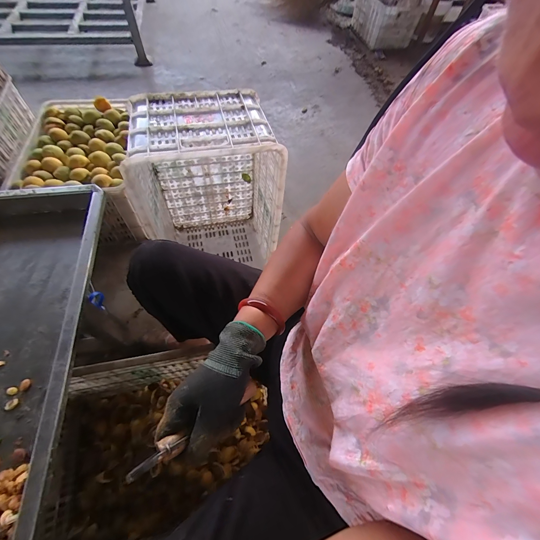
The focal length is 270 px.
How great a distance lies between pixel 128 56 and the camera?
163.1 centimetres

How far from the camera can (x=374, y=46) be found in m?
1.851

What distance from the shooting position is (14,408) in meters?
0.410

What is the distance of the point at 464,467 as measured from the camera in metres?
0.171

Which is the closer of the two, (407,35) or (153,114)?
(153,114)

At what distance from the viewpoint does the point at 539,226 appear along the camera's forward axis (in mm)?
144

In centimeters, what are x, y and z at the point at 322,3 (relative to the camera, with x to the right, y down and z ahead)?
(39.9, -203.2, 207.7)

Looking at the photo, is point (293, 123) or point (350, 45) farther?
point (350, 45)

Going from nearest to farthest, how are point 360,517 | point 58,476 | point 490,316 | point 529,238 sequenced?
point 529,238 → point 490,316 → point 360,517 → point 58,476

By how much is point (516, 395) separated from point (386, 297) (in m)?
0.115

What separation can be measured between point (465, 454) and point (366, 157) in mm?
252

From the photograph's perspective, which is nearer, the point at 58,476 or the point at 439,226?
the point at 439,226

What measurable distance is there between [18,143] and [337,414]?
1.441 metres

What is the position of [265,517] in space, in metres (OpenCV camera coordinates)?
(-0.006, 0.323, 0.355)

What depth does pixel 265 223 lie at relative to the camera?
0.909 meters

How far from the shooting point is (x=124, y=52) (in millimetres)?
1615

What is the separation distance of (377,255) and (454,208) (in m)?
0.076

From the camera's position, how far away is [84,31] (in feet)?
5.616

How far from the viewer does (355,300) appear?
27.8 cm

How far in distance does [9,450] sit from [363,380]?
49.6 cm

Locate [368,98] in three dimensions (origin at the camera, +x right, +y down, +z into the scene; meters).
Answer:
(0.584, -1.017, 1.615)

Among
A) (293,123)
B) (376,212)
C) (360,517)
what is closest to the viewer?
(376,212)

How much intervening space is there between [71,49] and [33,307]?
1906 millimetres
